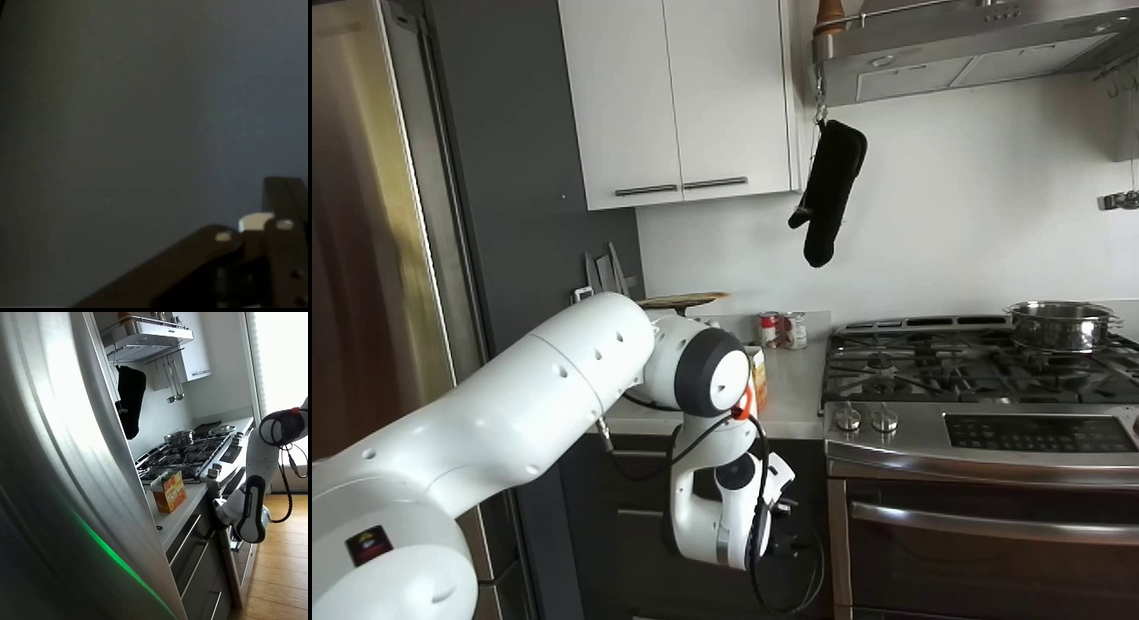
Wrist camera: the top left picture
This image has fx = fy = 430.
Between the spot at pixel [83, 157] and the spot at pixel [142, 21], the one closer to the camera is the spot at pixel [83, 157].
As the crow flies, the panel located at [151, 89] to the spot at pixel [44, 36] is 6.1 cm.
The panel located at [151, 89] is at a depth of 20.0 cm.
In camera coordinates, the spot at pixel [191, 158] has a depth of 18.3 cm.
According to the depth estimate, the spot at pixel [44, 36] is 21.7 cm from the camera.
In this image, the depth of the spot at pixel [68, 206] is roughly 17.5 cm.
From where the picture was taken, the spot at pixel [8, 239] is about 17.0 cm away.
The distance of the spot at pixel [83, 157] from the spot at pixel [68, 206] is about 2.2 cm.
